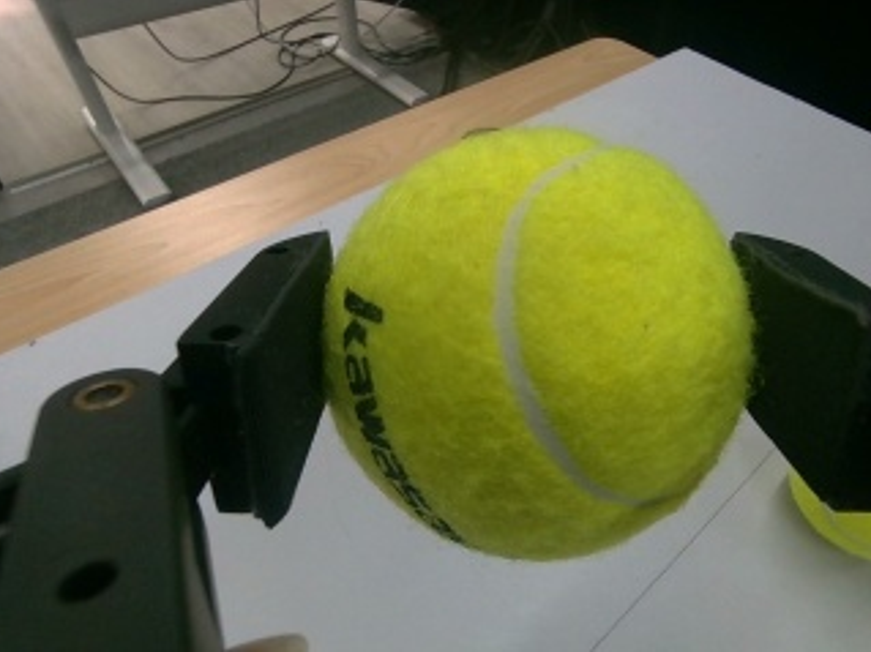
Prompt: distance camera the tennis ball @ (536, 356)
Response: 76 millimetres

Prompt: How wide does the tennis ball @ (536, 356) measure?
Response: 66 millimetres

